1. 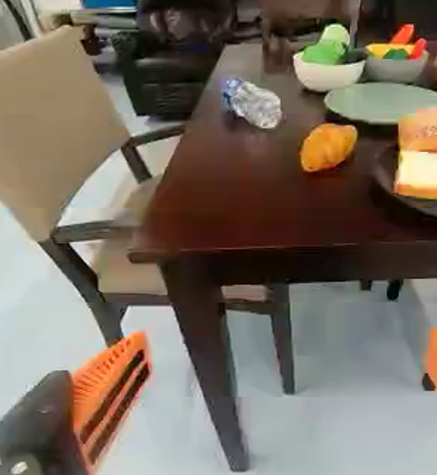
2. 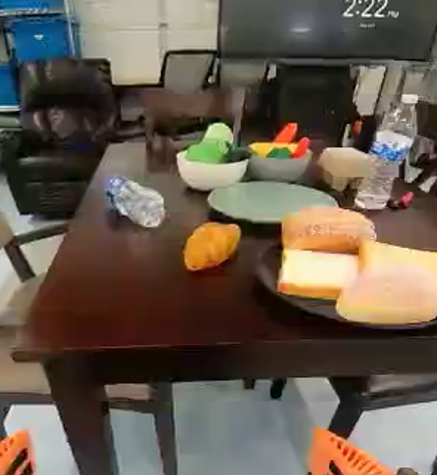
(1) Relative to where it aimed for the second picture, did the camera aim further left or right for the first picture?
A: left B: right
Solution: A
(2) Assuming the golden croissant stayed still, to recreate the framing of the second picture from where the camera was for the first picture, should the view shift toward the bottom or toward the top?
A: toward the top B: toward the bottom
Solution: A
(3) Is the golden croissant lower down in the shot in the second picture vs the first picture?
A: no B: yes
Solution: B
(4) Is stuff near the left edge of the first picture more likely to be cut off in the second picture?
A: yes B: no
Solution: A
